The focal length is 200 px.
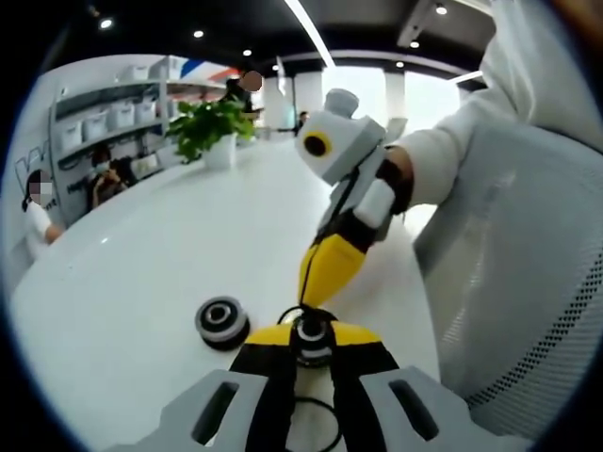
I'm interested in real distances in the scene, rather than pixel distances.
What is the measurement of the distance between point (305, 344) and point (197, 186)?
1.810 feet

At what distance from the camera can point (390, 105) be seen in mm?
3817

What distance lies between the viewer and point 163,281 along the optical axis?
7.16 inches

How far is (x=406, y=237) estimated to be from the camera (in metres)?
0.240

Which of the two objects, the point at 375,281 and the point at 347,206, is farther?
the point at 375,281

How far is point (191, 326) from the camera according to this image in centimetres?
13.6

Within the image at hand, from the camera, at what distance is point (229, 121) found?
582 mm

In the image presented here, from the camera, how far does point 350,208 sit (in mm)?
135

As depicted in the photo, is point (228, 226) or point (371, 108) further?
point (371, 108)

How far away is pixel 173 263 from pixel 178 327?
4.15 inches

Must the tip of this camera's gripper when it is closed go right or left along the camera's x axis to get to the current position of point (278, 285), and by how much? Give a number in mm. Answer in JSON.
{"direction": "left", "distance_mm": 31}

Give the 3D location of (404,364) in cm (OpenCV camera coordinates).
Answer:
(6.7, 9.2, 10.4)

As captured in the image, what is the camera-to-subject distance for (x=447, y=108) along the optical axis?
328.9cm

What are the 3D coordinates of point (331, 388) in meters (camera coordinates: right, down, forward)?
(0.015, 0.099, 0.097)

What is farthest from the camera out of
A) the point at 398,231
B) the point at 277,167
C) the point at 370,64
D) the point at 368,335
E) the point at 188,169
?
the point at 370,64

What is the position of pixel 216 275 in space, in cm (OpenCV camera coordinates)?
(-9.8, 4.7, 19.4)

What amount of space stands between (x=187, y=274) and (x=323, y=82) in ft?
17.439

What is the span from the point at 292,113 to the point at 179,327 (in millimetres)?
2195

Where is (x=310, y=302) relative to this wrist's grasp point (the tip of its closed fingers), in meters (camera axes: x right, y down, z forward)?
(-0.002, -0.013, 0.007)

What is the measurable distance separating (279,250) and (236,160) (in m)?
0.751

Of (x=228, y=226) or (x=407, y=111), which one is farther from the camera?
(x=407, y=111)

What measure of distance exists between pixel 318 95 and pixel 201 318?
5292 mm

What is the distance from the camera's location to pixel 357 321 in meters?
0.143

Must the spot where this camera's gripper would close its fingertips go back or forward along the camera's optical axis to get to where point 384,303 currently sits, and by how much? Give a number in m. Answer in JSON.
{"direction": "forward", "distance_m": 0.039}

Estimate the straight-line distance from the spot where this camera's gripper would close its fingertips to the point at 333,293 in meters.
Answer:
0.024

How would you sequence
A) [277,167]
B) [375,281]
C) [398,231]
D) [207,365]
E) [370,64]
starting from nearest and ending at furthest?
[207,365]
[375,281]
[398,231]
[277,167]
[370,64]

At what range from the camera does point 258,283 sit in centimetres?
18.4
